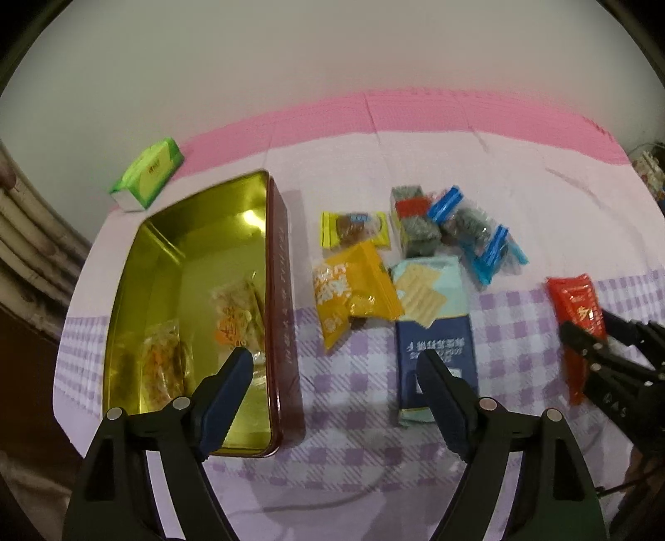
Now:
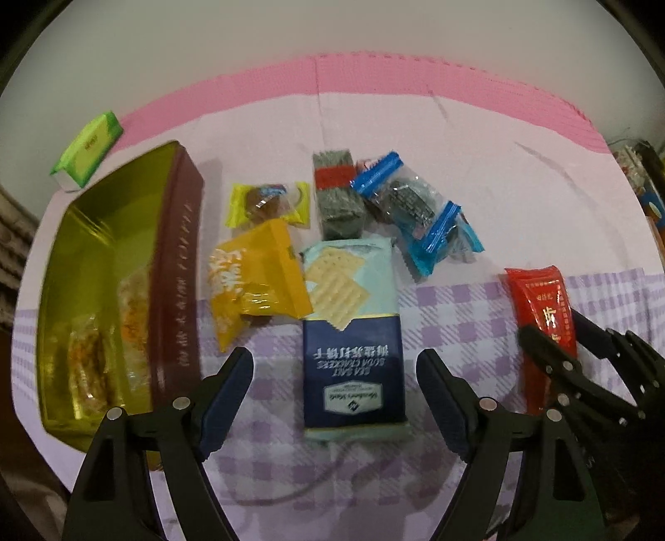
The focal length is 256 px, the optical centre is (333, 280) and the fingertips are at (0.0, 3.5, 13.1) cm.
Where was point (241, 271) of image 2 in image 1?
[348, 281]
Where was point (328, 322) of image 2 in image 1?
[416, 322]
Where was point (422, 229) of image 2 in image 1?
[482, 247]
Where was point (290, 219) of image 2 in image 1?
[375, 241]
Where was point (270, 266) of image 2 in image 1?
[368, 277]
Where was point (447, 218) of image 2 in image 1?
[499, 238]
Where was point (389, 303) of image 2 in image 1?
[461, 306]
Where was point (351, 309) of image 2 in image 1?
[433, 311]
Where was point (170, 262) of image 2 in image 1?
[276, 274]
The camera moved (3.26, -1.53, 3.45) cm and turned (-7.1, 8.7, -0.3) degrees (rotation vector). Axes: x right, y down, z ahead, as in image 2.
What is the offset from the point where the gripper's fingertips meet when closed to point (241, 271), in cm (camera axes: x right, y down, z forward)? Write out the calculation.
Match in image 1: (348, 281)
Lens distortion: small
With the camera's turn undone = (348, 281) rotated by (7.1, -8.7, 0.3) degrees = (309, 249)
Disparity in x = 309 - 241 = 68 px
Pixels from centre = 309 - 333 = -24 px
Depth = (focal length * move right - pixels from centre * move ahead) / disparity = (256 * 3.26 - (-24) * 3.45) / 68 = (834.56 - (-82.8)) / 68 = 917.36 / 68 = 13.5 cm
Right of the camera ≈ -5.1 cm
Down from the camera ≈ -0.5 cm
Offset = (right, down, depth) - fingertips = (-5.1, -0.5, 13.5) - (0.0, 3.5, 13.1) = (-5.1, -4.0, 0.4) cm
Would the fingertips close on that exact spot? no
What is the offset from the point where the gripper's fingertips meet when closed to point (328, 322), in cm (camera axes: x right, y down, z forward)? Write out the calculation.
Match in image 1: (416, 322)
Lens distortion: too large to triangulate
Estimated depth ≈ 13.5 cm
Right of the camera = (x - centre x) * depth / focal length = (328 - 333) * 13.5 / 256 = -0.3 cm
Down from the camera = (y - centre y) * depth / focal length = (322 - 280) * 13.5 / 256 = 2.2 cm
Offset = (right, down, depth) - fingertips = (-0.3, 2.2, 13.5) - (0.0, 3.5, 13.1) = (-0.3, -1.3, 0.4) cm
Would the fingertips close on that exact spot? maybe
